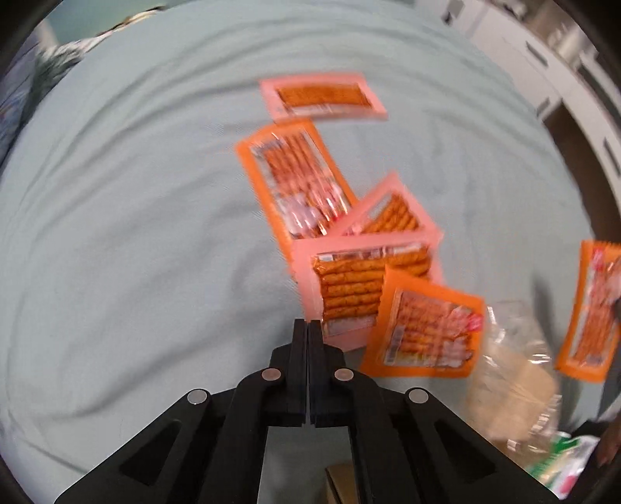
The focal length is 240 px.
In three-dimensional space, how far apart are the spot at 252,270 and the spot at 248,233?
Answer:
roughly 2.5 cm
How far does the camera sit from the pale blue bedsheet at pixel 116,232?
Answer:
roughly 14.1 cm
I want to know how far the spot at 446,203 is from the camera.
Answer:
roughly 17.4 cm
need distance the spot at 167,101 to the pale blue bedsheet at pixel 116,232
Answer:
roughly 14.7 cm
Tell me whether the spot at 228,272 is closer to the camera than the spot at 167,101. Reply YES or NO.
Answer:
YES
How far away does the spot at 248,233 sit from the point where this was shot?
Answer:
roughly 15.1 cm
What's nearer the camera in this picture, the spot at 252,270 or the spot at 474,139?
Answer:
the spot at 252,270
